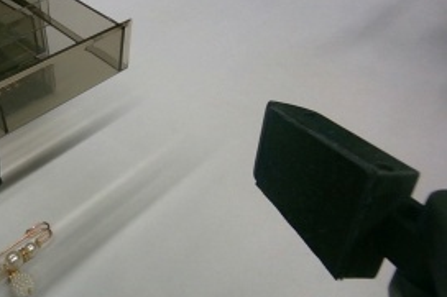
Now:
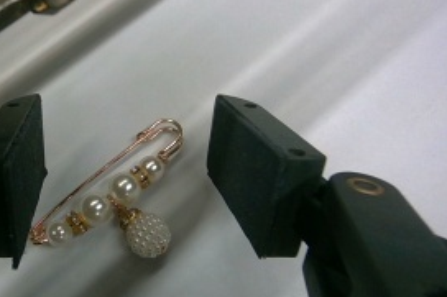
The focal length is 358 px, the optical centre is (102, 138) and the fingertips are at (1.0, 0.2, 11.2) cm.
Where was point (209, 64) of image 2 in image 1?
[72, 194]
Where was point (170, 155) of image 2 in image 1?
[43, 243]
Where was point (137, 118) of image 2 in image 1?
[28, 223]
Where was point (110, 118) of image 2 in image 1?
[13, 223]
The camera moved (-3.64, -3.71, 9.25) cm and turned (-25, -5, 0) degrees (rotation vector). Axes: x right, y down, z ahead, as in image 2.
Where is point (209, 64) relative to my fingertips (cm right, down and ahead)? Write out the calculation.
Same point in image 1: (72, 194)
Lens distortion: small
With the camera's turn undone = (72, 194) rotated by (25, 5, 0) degrees = (103, 35)
Disparity in x = 103 - 209 = -106 px
Pixels from centre = 103 - 102 = 1 px
Depth = (focal length * move right - pixels from centre * move ahead) / disparity = (358 * (-3.64) - 1 * 9.25) / (-106) = (-1303.12 - 9.25) / (-106) = -1312.37 / (-106) = 12.4 cm
Right of the camera = (x - centre x) * depth / focal length = (209 - 102) * 12.4 / 358 = 3.7 cm
Down from the camera = (y - centre y) * depth / focal length = (64 - 138) * 12.4 / 358 = -2.6 cm
From the fingertips = (right, down, depth) - fingertips = (3.7, -2.6, 12.4) - (1.0, 0.2, 11.2) = (2.7, -2.8, 1.2) cm
Is that point where the fingertips would close? no
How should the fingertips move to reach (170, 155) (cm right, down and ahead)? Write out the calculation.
Same point in image 1: (43, 243)
Lens distortion: small
With the camera's turn undone = (43, 243) rotated by (25, 5, 0) degrees = (76, 83)
Disparity in x = 76 - 170 = -94 px
Pixels from centre = 76 - 102 = -26 px
Depth = (focal length * move right - pixels from centre * move ahead) / disparity = (358 * (-3.64) - (-26) * 9.25) / (-94) = (-1303.12 - (-240.5)) / (-94) = -1062.62 / (-94) = 11.3 cm
Right of the camera = (x - centre x) * depth / focal length = (170 - 102) * 11.3 / 358 = 2.1 cm
Down from the camera = (y - centre y) * depth / focal length = (155 - 138) * 11.3 / 358 = 0.5 cm
From the fingertips = (right, down, depth) - fingertips = (2.1, 0.5, 11.3) - (1.0, 0.2, 11.2) = (1.1, 0.3, 0.1) cm
Is that point where the fingertips would close? yes
